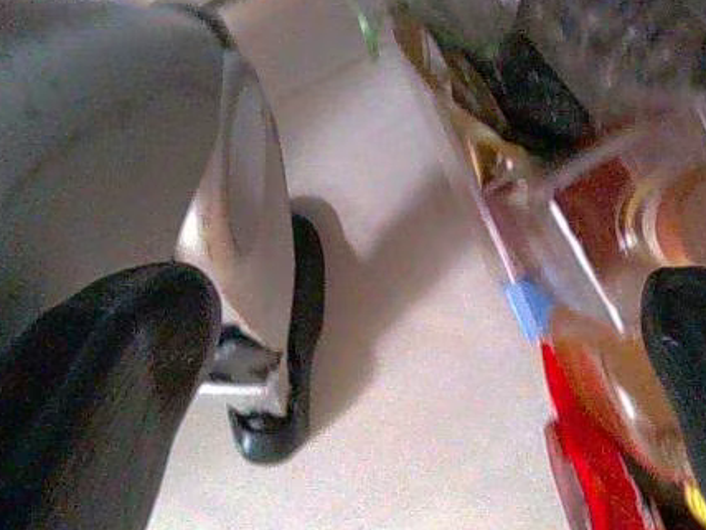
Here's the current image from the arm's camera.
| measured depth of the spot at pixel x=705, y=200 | 6 in. |
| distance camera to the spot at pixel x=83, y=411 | 3 in. |
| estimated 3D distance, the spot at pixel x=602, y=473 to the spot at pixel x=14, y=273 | 11 in. |
